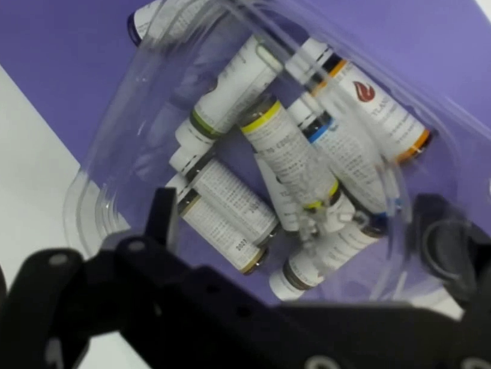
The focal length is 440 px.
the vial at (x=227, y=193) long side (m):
0.077
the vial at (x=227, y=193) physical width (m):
0.024
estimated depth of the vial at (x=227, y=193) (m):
0.266
